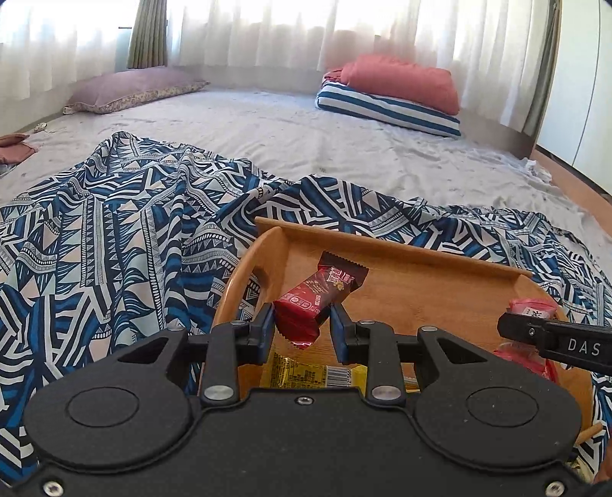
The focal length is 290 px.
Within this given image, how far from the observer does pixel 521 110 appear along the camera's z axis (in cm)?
116.6

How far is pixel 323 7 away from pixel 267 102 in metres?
0.669

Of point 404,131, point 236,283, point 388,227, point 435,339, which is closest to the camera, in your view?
point 435,339

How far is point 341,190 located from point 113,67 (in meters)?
1.441

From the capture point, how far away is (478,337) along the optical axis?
225 millimetres

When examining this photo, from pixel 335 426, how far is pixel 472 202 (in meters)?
0.593

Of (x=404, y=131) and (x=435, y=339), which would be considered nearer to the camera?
(x=435, y=339)

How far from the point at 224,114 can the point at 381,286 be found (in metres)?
0.779

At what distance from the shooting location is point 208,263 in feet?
0.807

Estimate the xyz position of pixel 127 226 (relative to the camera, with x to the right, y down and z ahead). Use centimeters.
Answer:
(-20.4, -1.6, 28.6)

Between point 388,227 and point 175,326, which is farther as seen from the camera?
point 388,227

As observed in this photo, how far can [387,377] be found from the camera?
0.215 ft

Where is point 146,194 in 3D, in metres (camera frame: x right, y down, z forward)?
(-0.220, -0.065, 0.352)

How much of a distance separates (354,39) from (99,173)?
4.422ft

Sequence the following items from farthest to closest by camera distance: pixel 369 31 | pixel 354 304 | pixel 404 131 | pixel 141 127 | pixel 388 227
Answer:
1. pixel 369 31
2. pixel 404 131
3. pixel 141 127
4. pixel 388 227
5. pixel 354 304

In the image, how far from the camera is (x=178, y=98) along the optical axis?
1031 mm

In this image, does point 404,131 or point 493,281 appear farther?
point 404,131

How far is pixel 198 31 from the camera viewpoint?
1173mm

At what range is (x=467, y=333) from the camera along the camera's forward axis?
0.228 meters

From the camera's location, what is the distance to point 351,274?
0.576 feet

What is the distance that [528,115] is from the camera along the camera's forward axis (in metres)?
1.166

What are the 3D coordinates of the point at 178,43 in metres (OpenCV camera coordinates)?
(-0.710, -1.114, 1.207)

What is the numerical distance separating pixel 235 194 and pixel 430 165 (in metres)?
0.530
